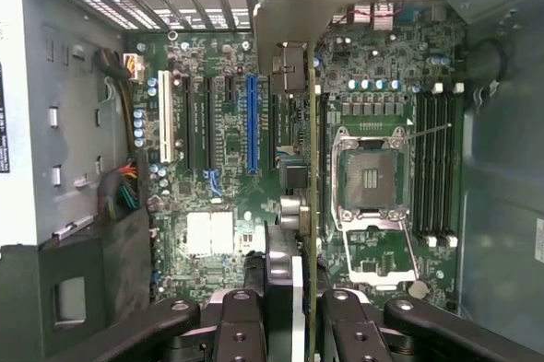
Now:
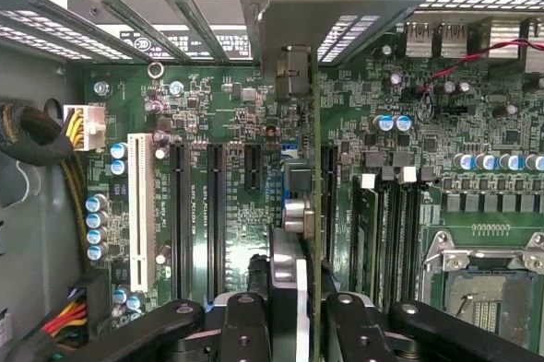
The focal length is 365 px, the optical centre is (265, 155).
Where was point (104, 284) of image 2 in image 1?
[144, 160]
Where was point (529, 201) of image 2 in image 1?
[390, 108]
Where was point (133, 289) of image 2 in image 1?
[162, 161]
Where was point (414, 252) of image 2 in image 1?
[325, 140]
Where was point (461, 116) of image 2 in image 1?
[350, 58]
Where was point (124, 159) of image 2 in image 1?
[155, 87]
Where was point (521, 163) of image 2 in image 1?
[385, 85]
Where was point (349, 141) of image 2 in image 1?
hidden
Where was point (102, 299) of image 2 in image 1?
[144, 169]
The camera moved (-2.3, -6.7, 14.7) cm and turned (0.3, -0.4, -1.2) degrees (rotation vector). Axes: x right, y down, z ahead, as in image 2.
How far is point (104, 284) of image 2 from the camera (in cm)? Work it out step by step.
Same point in image 1: (144, 160)
Lens distortion: small
Corrected for the turn = (144, 160) rotated by (-0.3, 0.4, 1.2) degrees = (147, 159)
Parallax in y = 159 − 284 = -125 px
Pixels from centre = 159 − 155 = 4 px
Depth = (focal length × move down − pixels from centre × move ahead) ÷ parallax = (365 × (-6.7) − 4 × 14.7) ÷ (-125) = (-2445.5 − 58.8) ÷ (-125) = -2504.3 ÷ (-125) = 20.0 cm
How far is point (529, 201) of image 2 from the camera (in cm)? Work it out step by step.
Same point in image 1: (390, 108)
Lens distortion: small
Corrected for the turn = (390, 108) rotated by (-0.3, 0.4, 1.2) degrees = (394, 112)
Parallax in x = 394 − 529 = -135 px
Pixels from centre = 394 − 265 = 129 px
Depth = (focal length × move right − pixels from centre × move ahead) ÷ parallax = (365 × (-2.3) − 129 × 14.7) ÷ (-135) = (-839.5 − 1896.3) ÷ (-135) = -2735.8 ÷ (-135) = 20.3 cm
